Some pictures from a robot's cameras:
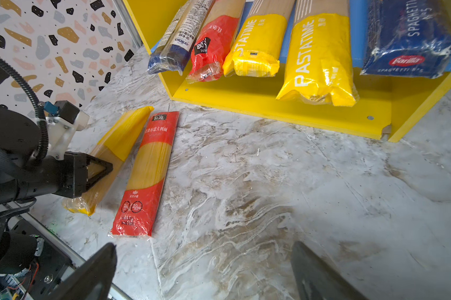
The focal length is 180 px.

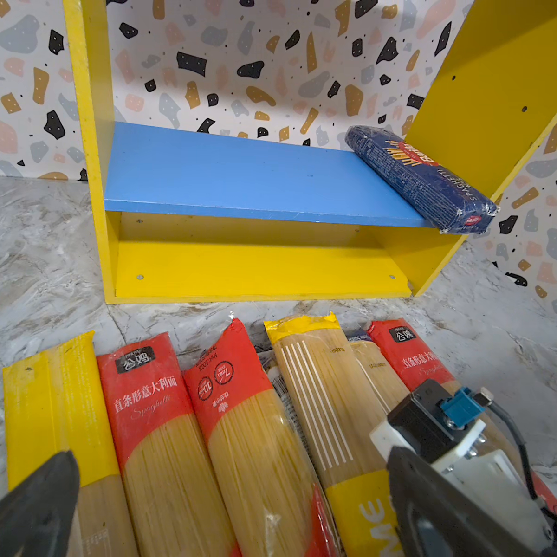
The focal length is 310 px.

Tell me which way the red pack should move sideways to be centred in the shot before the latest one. Right.
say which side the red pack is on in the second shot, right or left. Left.
